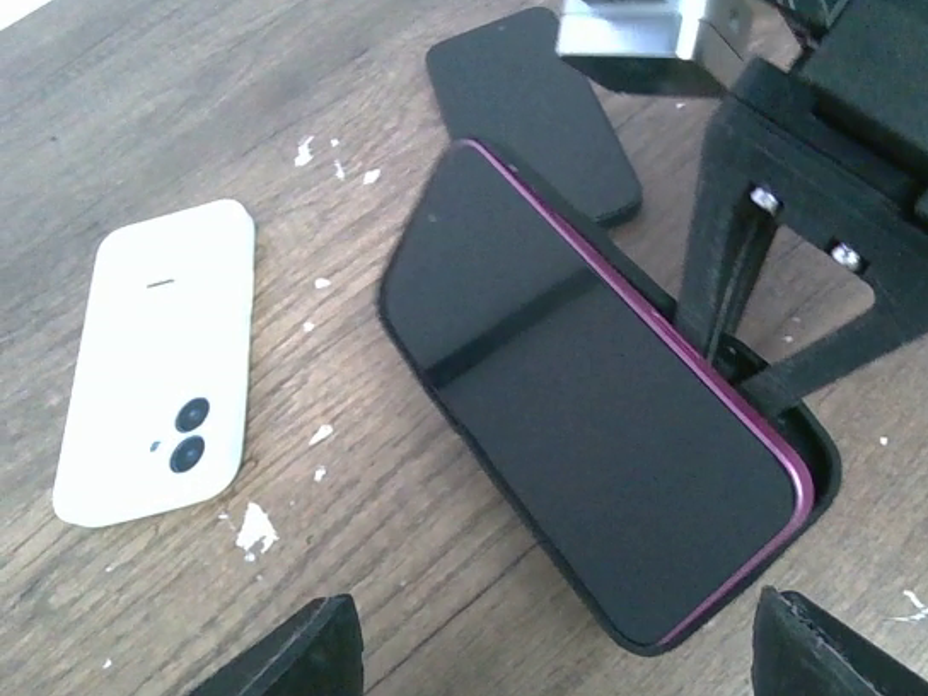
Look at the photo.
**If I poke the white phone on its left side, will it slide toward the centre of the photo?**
yes

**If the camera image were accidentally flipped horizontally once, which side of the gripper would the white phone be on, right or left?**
right

